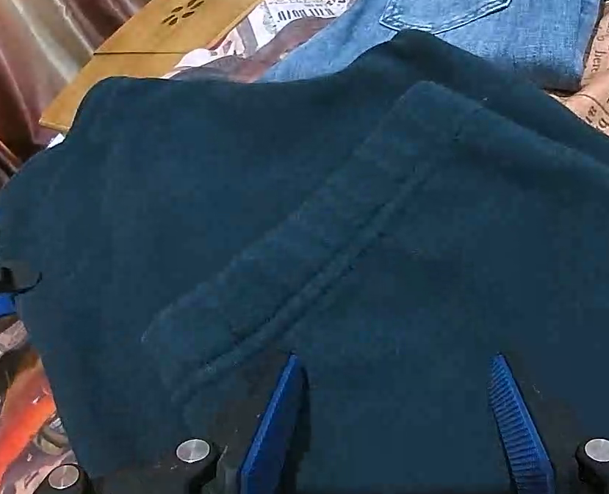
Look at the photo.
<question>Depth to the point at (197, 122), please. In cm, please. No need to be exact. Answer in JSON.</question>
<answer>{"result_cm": 26}</answer>
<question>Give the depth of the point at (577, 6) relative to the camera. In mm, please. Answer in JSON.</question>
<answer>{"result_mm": 200}</answer>
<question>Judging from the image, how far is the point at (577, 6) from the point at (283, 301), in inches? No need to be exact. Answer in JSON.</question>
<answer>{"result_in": 9}</answer>
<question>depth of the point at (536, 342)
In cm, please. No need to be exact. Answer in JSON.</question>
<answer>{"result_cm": 11}</answer>
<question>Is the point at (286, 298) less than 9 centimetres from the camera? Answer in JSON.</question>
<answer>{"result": false}</answer>
